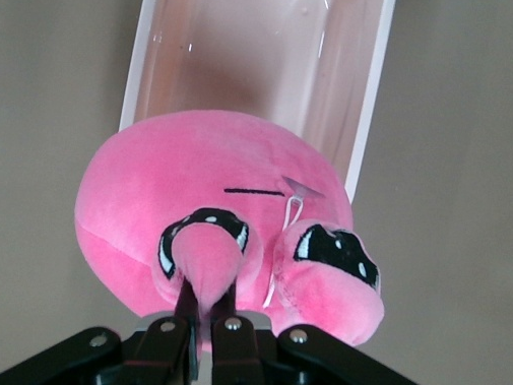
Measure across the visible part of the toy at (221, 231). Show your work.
Real span ≈ 15.4 cm
Edges: (77, 241), (353, 223)
Span in pixels = √((353 − 77)² + (241 − 223)²) = 277 px
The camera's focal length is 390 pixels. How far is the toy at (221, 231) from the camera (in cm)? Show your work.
Depth = focal length × real span ÷ span in pixels = 390 × 15.4 ÷ 277 = 21.7 cm
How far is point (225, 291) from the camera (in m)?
0.142
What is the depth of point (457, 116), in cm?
53.8
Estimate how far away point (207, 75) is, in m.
0.509
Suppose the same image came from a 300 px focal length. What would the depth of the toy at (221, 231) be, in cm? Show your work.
Depth = focal length × real span ÷ span in pixels = 300 × 15.4 ÷ 277 = 16.7 cm
